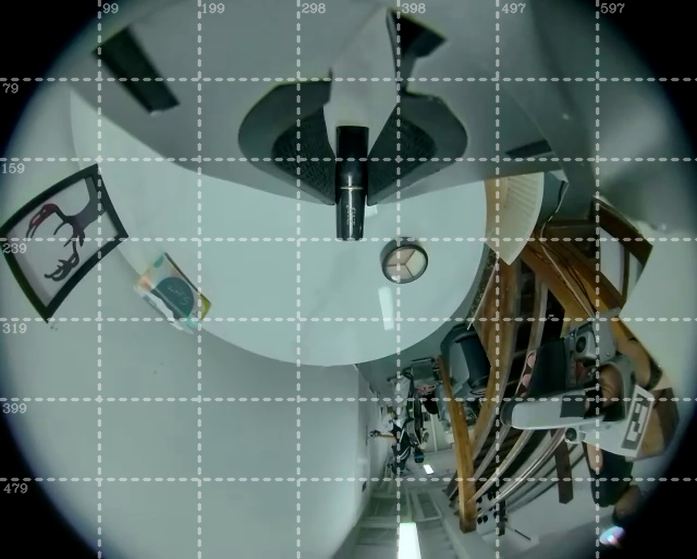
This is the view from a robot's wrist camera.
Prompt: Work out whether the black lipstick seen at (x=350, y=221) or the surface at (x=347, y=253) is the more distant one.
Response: surface at (x=347, y=253)

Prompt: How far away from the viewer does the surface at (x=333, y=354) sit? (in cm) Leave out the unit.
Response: 34.7

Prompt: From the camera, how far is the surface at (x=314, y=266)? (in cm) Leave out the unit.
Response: 19.1

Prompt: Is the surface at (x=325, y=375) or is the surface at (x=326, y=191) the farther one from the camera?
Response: surface at (x=325, y=375)

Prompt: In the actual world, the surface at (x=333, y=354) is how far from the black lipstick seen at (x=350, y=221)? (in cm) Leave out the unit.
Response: 31.2

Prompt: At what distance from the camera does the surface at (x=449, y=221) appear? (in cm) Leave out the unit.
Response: 14.8

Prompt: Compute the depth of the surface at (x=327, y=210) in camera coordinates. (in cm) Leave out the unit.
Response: 14.6

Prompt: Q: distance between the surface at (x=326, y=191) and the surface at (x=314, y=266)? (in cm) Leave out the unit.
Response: 10.5

